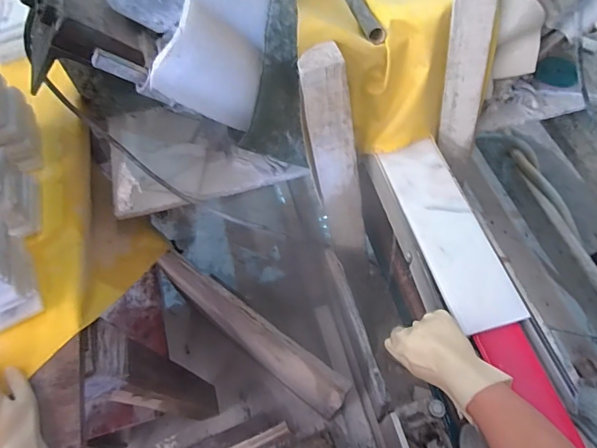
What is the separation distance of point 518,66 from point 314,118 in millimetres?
365

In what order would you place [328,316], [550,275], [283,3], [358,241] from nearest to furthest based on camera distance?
[283,3] → [358,241] → [328,316] → [550,275]

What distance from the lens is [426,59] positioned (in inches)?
25.24

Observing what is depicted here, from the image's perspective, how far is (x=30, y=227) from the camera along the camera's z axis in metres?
0.63

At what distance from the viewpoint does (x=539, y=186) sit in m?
1.38

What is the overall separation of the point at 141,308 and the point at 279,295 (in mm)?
469

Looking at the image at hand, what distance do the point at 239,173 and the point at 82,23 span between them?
345mm

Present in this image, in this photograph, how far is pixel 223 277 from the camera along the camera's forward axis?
1.48 metres

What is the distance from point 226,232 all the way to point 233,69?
1.05 m

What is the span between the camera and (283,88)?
62.5cm

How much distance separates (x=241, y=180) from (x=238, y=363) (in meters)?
0.79

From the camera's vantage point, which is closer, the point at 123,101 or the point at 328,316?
the point at 123,101

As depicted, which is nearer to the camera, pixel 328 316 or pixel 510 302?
pixel 510 302

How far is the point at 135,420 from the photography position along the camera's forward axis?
95.0 centimetres

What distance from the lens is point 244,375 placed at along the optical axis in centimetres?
132.2

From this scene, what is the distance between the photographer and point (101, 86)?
0.81m

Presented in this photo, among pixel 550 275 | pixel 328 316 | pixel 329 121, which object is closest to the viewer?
pixel 329 121

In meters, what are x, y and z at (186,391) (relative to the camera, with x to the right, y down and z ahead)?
(-0.279, 0.417, 1.021)

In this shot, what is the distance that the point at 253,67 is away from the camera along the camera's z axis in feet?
1.88

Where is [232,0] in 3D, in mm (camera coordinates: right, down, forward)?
(-82, -281, 519)

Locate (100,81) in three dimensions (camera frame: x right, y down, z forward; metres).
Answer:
(-0.383, -0.276, 0.797)

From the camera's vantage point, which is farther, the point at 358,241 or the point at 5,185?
the point at 358,241

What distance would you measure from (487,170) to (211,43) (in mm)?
1403
